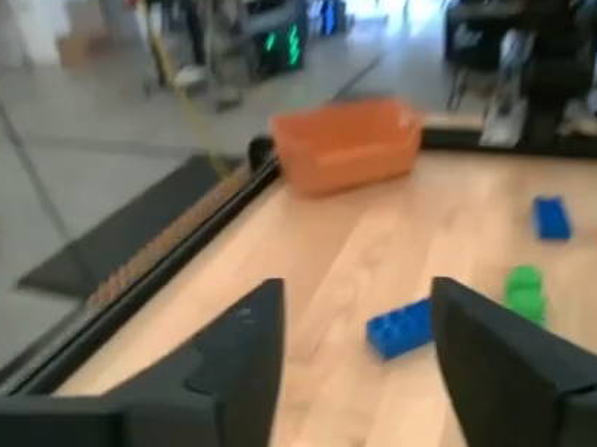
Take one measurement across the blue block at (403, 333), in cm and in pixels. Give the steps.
Actual span ≈ 3.5 cm
Edges: (394, 309), (410, 349)
Span in the image = √((410 − 394)² + (349 − 309)²) = 43 px
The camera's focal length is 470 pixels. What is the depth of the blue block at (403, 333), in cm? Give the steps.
Depth = focal length × actual span ÷ span in the image = 470 × 3.5 ÷ 43 = 38.3 cm
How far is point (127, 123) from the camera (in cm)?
371.8
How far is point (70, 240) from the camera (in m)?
2.193
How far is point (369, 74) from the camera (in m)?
3.911
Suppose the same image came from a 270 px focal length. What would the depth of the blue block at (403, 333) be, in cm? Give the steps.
Depth = focal length × actual span ÷ span in the image = 270 × 3.5 ÷ 43 = 22.0 cm
